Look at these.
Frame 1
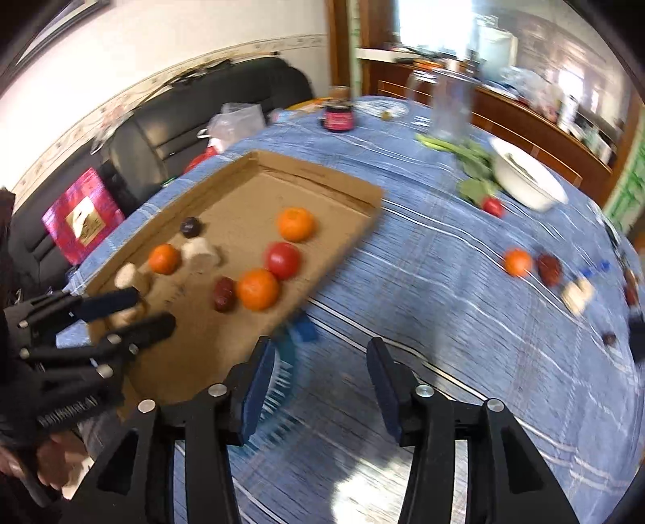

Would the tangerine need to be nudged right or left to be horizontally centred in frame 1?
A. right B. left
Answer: A
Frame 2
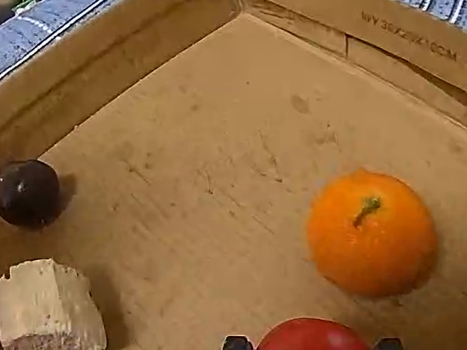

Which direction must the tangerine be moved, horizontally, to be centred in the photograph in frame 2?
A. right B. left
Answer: B
